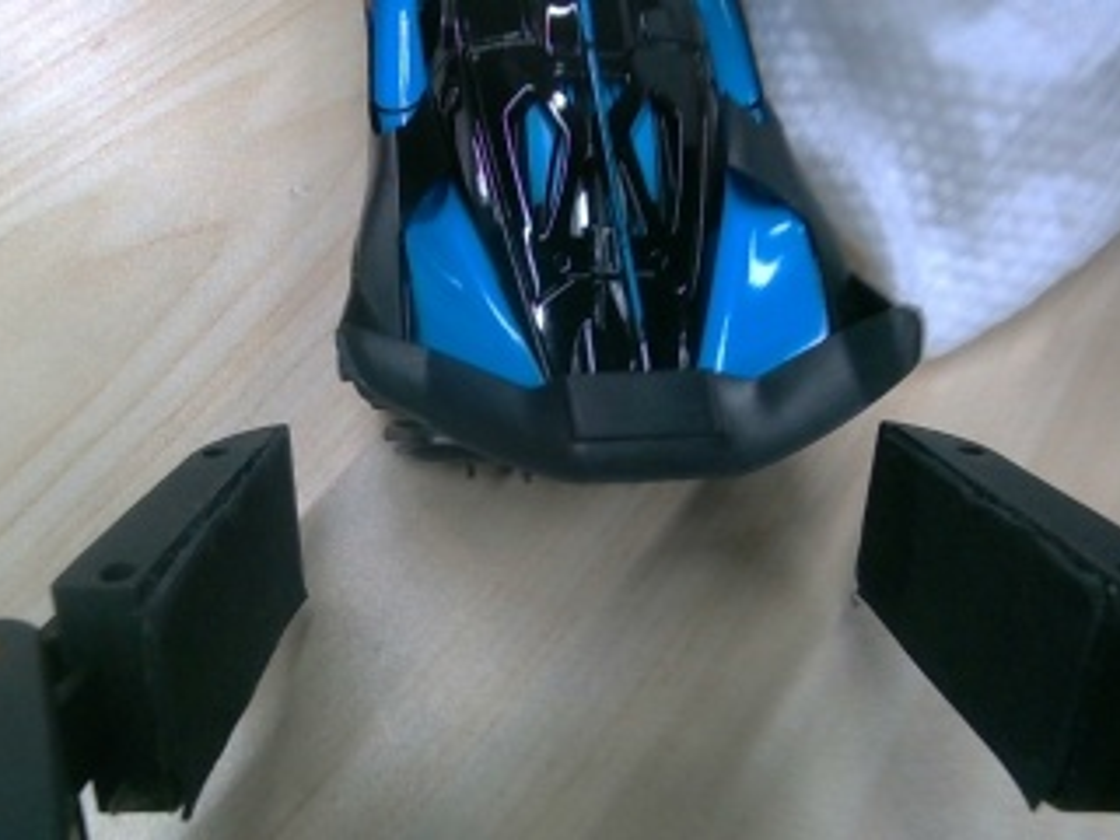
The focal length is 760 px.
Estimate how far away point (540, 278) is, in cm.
8.4
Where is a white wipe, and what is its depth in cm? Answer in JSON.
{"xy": [992, 141], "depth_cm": 11.2}
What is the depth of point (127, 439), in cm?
11.3
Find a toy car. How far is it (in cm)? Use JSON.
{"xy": [614, 323], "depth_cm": 8.2}
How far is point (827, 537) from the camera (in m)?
0.11
